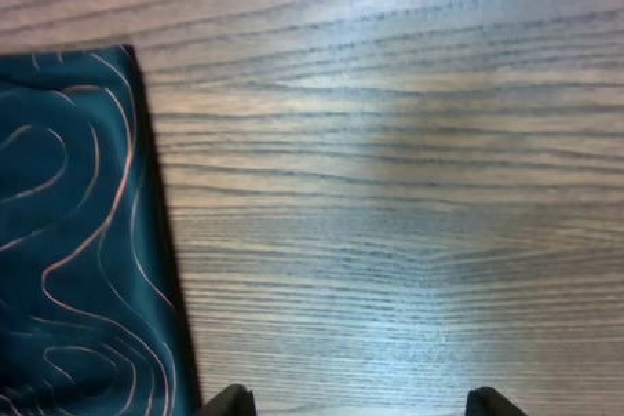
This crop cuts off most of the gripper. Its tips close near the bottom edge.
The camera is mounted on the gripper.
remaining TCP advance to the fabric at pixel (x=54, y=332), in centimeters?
Looking down the gripper's axis, the fingertips are behind the fabric at pixel (x=54, y=332) by 12.5 centimeters.

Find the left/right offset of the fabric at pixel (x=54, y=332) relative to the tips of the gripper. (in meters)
For the fingers to line up with the fabric at pixel (x=54, y=332), the hand should shift 0.165 meters left.

